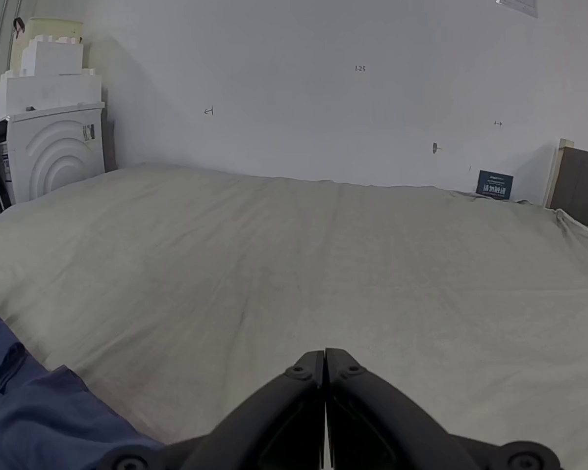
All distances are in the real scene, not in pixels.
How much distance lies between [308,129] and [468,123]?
2.206ft

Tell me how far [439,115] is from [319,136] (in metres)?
0.506

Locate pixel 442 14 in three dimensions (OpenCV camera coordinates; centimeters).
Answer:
(56.4, -89.6, 77.8)

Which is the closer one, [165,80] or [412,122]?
[412,122]

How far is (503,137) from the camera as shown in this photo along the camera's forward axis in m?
0.911

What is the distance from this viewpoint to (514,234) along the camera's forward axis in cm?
58.6

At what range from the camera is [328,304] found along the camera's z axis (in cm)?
37.2

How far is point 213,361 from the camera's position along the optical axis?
0.908ft

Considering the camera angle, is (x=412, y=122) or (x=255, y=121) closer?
(x=412, y=122)

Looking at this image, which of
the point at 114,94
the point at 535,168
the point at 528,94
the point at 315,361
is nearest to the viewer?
the point at 315,361

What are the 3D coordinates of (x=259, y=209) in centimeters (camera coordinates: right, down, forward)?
(-9.0, -6.6, 71.3)

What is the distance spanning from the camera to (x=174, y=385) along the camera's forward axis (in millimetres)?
243

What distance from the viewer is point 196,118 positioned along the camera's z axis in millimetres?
1178

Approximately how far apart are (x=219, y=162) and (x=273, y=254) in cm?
88.4

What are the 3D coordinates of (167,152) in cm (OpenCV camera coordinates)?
(-63.4, -40.3, 127.2)

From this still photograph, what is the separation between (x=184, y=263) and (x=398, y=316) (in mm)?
348

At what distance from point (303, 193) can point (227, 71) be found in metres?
0.691

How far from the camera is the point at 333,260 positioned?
1.562ft

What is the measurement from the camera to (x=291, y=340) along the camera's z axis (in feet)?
1.017

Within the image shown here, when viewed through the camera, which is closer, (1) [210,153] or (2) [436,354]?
(2) [436,354]

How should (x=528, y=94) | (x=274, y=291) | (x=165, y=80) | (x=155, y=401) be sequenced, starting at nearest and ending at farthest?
(x=155, y=401) < (x=274, y=291) < (x=528, y=94) < (x=165, y=80)

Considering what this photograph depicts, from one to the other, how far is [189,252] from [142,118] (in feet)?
3.732

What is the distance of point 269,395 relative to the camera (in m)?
0.072
